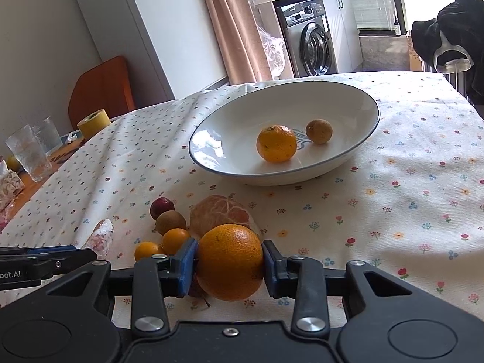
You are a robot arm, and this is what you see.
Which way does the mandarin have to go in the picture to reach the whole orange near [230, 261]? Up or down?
down
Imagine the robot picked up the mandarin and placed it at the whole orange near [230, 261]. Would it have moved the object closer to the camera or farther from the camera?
closer
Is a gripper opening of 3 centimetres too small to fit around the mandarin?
yes
